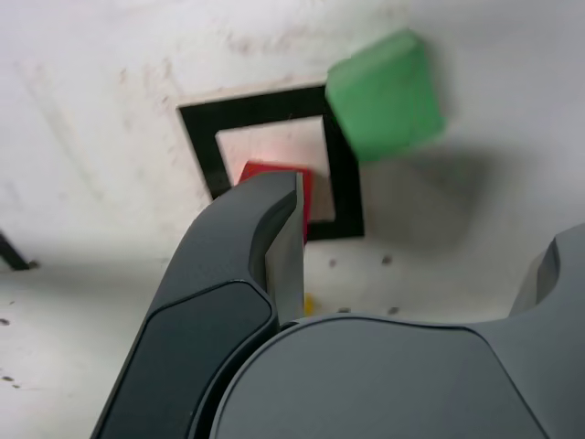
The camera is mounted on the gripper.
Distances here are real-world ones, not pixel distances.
The point at (526, 29) and the point at (519, 153) are 6.3 centimetres apart.
The vector from the point at (211, 54) to the point at (82, 90) has a length of 7.8 centimetres.
When the point at (295, 16) and the point at (143, 110) are compared by camera distance, the farther is the point at (143, 110).
As for the point at (526, 29) and the point at (519, 153), the farther away is the point at (519, 153).
